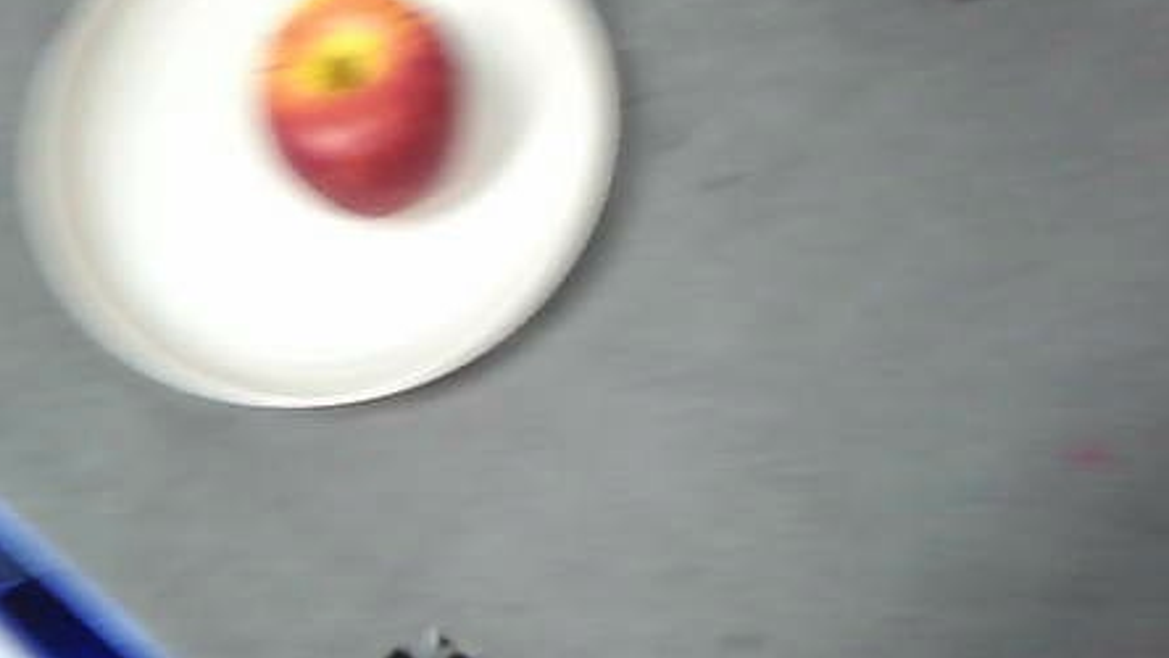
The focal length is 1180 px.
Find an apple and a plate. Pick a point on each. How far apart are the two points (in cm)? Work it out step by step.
Apple: at (362, 96), depth ~ 37.8 cm
Plate: at (185, 217), depth ~ 43.5 cm
Difference across the image ~ 7.4 cm
Depth difference = 43.5 - 37.8 = 5.7 cm
Total distance = sqrt(difference across the image**2 + depth difference**2) = sqrt(7.4**2 + 5.7**2) = 9.3 cm
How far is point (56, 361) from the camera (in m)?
0.429
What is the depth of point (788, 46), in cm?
44.2
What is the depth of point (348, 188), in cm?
39.2
